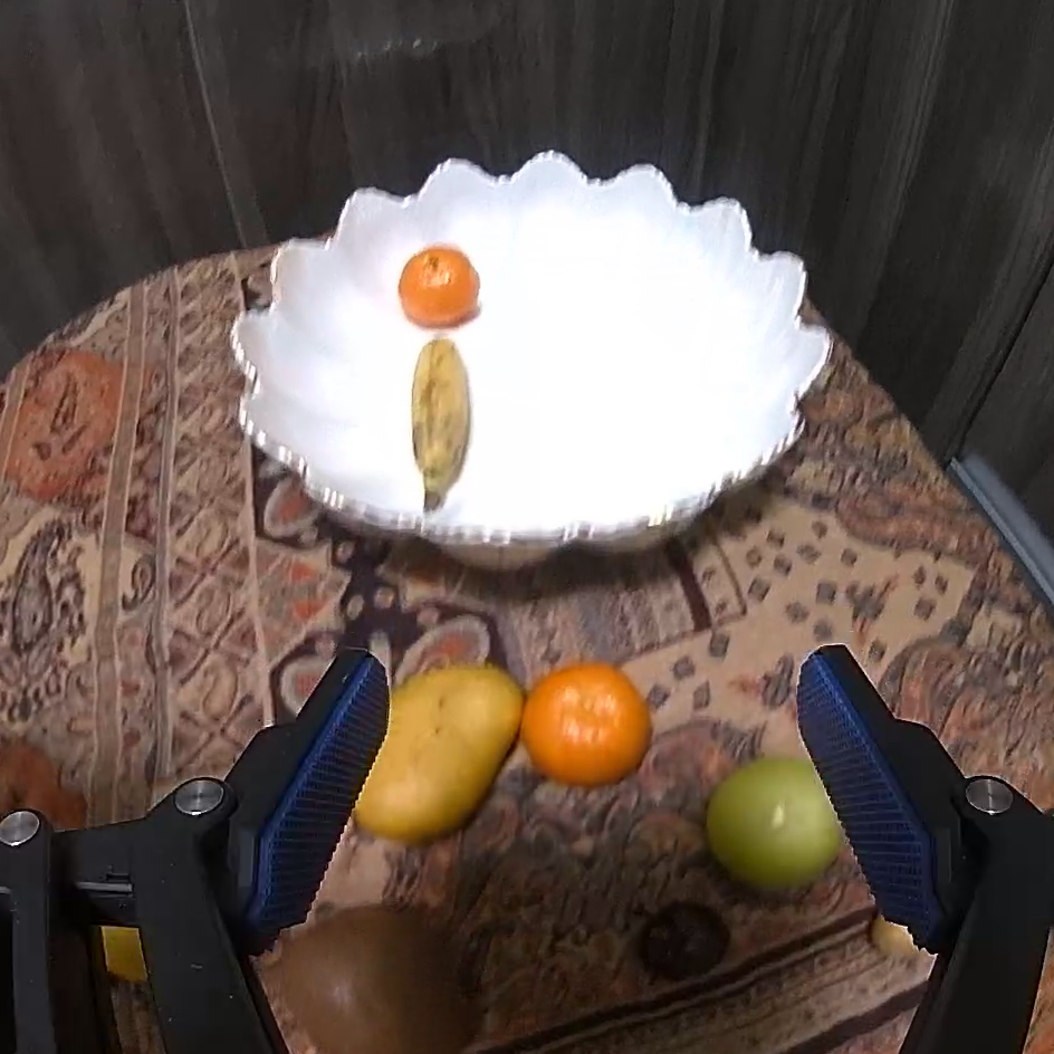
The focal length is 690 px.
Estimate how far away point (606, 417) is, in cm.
35.0
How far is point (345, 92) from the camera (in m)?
0.461
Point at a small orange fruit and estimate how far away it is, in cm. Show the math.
Position in the image: (584, 728)
Endpoints: (521, 724), (650, 724)
Size in the image = 650 - 521 = 129 px
Actual size: about 4.4 cm
Depth = focal length * actual size / size in the image = 690 * 4.4 / 129 = 23.5 cm
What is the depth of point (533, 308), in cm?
39.7
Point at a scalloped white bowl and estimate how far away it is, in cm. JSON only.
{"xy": [640, 355], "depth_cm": 37.4}
